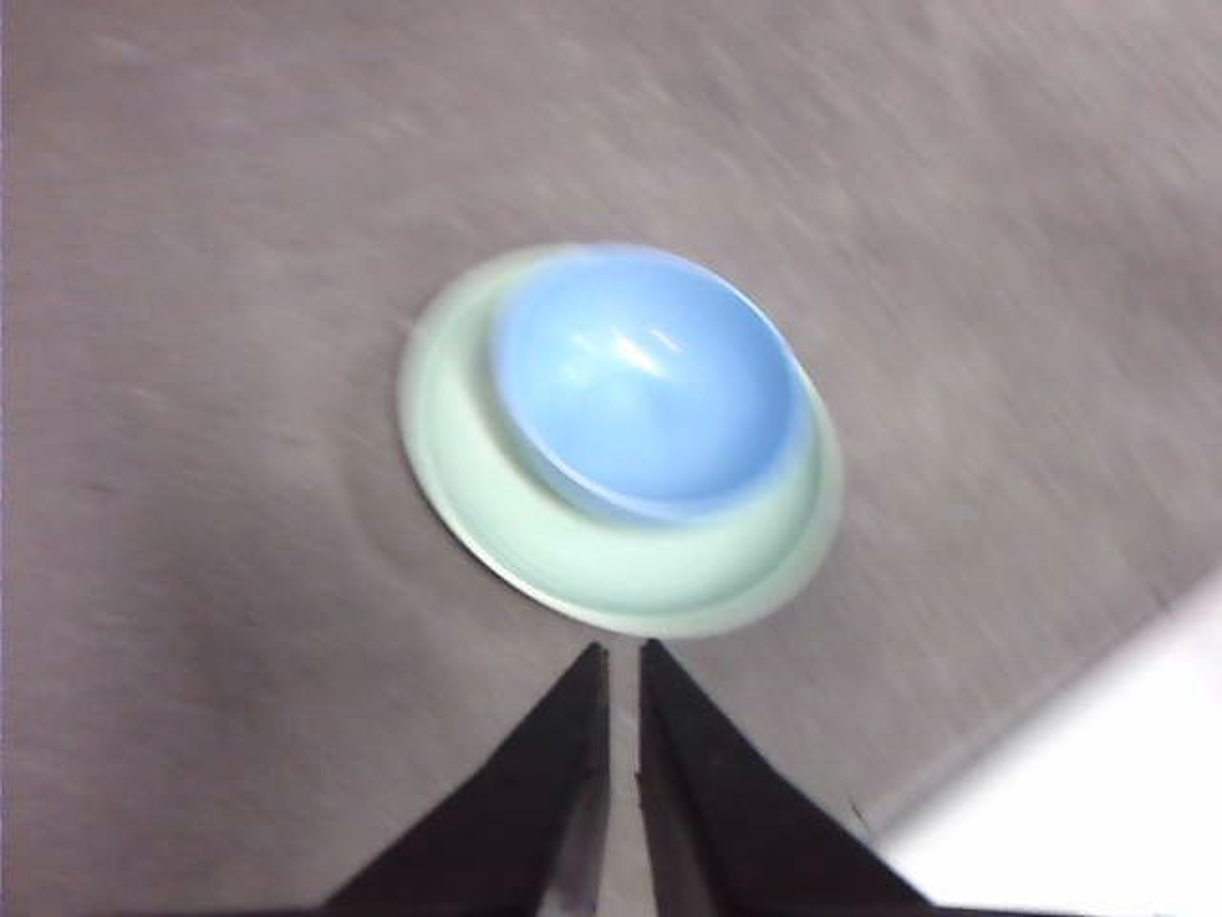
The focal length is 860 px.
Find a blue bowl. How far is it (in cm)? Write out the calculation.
Position in the image: (652, 390)
Opposite edges: (560, 255), (726, 505)
Size in the image = √((726 − 560)² + (505 − 255)²) = 300 px
True size ≈ 13.6 cm
Depth = focal length × true size / size in the image = 860 × 13.6 / 300 = 39.0 cm
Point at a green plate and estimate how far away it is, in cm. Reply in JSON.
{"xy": [646, 581], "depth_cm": 37.8}
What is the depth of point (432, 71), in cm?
51.7
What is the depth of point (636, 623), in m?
0.370
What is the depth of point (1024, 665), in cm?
41.0
